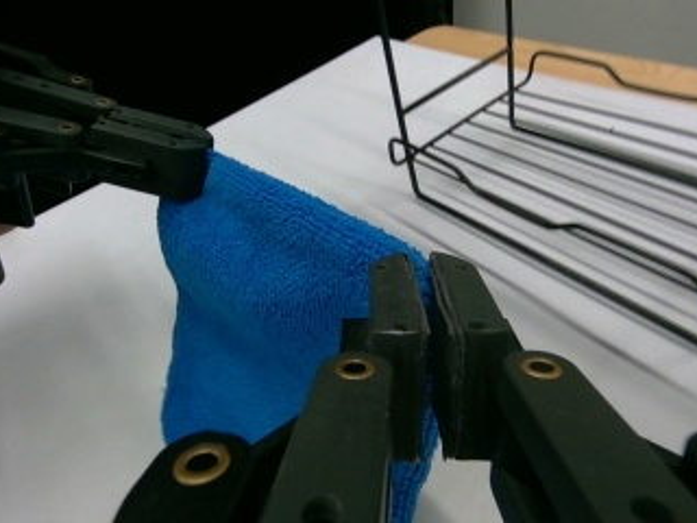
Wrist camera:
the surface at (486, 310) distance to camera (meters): 0.081
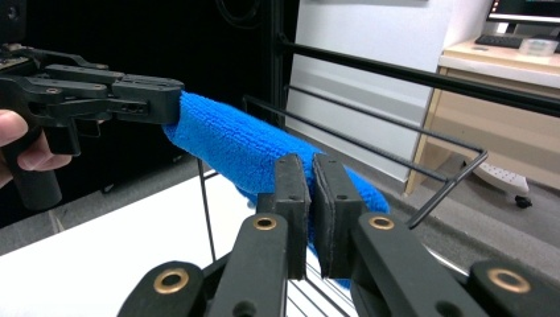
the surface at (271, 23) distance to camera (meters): 1.333
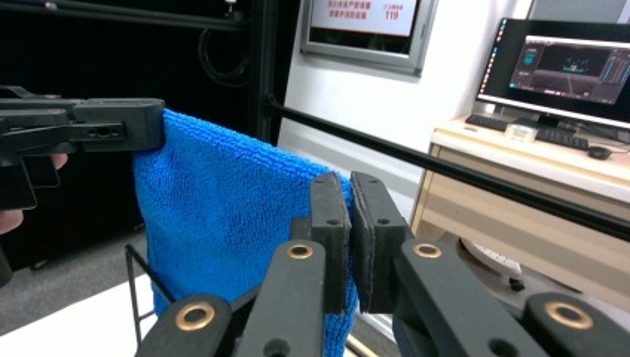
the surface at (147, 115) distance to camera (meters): 0.165
